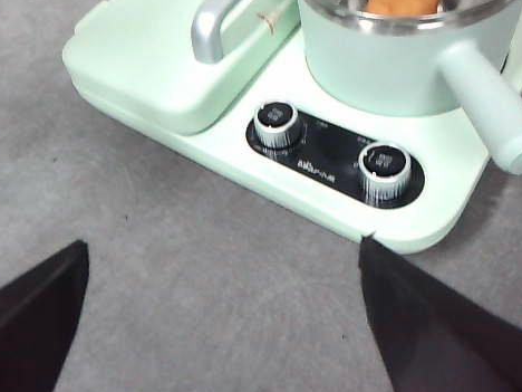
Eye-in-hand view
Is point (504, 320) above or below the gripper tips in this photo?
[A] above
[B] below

B

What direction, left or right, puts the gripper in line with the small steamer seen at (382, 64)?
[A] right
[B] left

A

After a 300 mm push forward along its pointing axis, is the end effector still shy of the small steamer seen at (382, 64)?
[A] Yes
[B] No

B

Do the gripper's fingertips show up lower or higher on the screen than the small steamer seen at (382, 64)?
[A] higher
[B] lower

B

